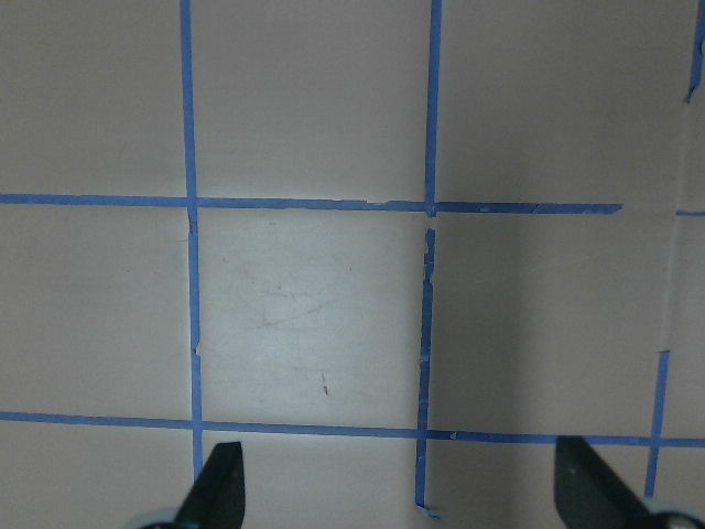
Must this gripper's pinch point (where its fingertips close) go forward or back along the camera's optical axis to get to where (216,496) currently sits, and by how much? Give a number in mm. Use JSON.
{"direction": "back", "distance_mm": 41}

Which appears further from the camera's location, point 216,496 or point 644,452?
point 644,452

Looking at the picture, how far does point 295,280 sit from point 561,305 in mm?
269

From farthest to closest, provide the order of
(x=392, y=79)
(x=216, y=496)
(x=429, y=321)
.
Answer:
1. (x=429, y=321)
2. (x=392, y=79)
3. (x=216, y=496)

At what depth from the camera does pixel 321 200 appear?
1.671ft

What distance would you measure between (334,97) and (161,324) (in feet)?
0.961

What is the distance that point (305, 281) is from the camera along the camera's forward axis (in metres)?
0.522

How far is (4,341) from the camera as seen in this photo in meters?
0.548

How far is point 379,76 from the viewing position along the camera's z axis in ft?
1.608

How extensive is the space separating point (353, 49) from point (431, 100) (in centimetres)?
8.9

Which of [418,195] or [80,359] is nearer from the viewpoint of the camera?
[418,195]

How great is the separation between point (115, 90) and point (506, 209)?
1.323 feet

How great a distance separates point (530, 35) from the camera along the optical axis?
0.478m

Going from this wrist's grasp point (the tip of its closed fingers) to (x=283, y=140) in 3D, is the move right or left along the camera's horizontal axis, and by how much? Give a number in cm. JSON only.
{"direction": "left", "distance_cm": 8.3}

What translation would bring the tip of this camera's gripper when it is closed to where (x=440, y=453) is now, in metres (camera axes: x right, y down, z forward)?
(0.077, 0.141, 0.381)

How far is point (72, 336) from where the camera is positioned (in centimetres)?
54.4

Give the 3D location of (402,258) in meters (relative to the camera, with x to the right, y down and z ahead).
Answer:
(0.047, -0.008, 0.514)

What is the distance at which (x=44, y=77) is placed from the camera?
50.6 cm

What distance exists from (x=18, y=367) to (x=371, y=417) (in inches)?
15.20

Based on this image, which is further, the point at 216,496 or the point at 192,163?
the point at 192,163

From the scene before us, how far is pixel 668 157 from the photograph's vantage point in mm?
487

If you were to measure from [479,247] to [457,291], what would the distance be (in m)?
0.049

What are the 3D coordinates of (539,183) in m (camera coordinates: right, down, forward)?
(0.178, -0.081, 0.497)

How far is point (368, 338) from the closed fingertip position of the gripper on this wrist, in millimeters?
368

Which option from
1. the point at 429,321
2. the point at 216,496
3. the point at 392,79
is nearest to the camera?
the point at 216,496

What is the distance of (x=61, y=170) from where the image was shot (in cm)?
51.9

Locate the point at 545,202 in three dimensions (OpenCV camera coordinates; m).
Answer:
(0.186, -0.063, 0.499)
